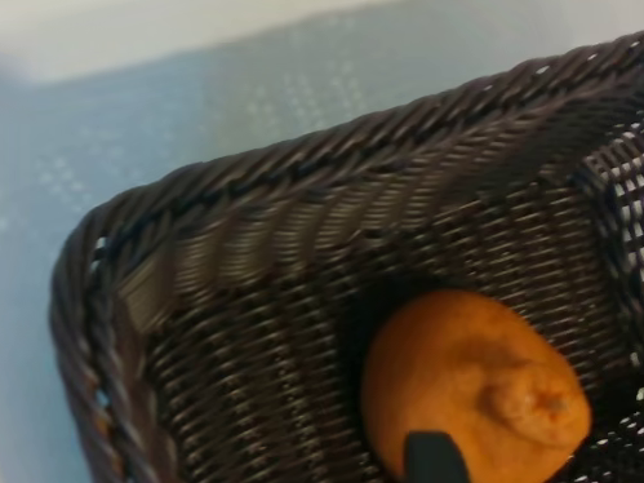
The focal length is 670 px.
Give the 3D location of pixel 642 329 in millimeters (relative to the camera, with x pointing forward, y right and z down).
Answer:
(434, 201, 56)

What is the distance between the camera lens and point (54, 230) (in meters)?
0.315

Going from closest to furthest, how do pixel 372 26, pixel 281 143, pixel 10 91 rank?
pixel 281 143 → pixel 10 91 → pixel 372 26

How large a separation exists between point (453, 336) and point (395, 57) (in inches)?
7.18

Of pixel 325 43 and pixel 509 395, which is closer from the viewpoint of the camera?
pixel 509 395

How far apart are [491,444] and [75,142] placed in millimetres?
242

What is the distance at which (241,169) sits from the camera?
8.90 inches

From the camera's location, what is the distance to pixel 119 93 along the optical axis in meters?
0.337

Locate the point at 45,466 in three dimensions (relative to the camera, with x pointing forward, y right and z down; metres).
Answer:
(0.302, -0.126, 0.103)

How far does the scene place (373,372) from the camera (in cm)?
33.2

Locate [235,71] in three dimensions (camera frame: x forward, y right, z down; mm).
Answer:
(366, -47, -93)

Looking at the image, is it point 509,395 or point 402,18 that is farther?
point 402,18

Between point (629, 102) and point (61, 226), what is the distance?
284 mm

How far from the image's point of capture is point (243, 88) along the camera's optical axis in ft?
1.204

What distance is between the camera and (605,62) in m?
0.298

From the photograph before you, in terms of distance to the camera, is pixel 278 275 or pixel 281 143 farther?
pixel 278 275

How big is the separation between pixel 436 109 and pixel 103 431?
166 mm

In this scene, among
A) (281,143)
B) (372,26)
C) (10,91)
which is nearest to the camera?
(281,143)

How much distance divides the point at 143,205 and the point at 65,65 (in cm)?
15.3

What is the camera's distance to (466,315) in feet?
1.083

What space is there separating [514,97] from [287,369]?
169 mm

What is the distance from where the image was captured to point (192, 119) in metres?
0.352

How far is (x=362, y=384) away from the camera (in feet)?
1.126
